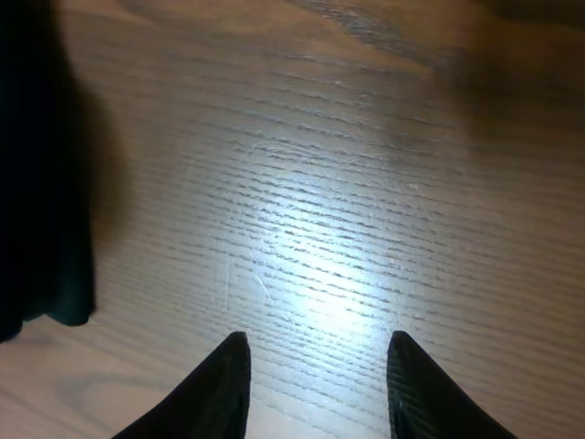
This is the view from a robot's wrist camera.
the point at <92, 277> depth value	0.211 m
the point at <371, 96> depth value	0.133 m
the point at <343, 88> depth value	0.135 m
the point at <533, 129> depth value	0.121 m
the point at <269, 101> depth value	0.145 m
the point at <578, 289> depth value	0.135 m
